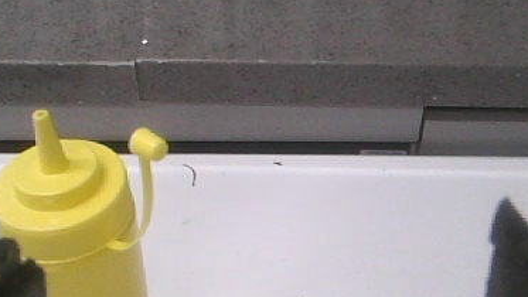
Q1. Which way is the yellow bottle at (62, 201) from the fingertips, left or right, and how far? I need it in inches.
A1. left 3.2

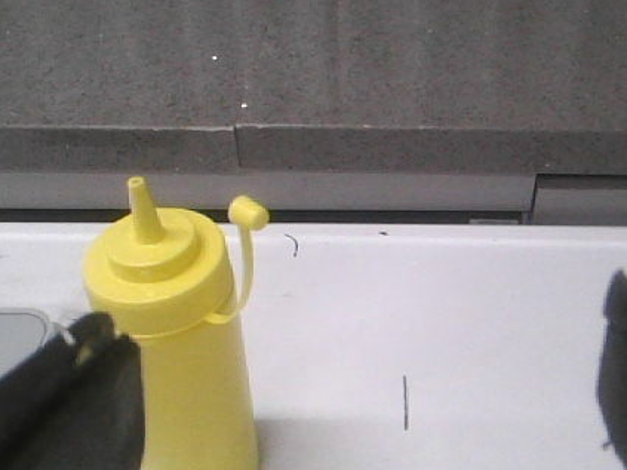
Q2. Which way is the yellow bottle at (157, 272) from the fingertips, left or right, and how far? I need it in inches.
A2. left 3.2

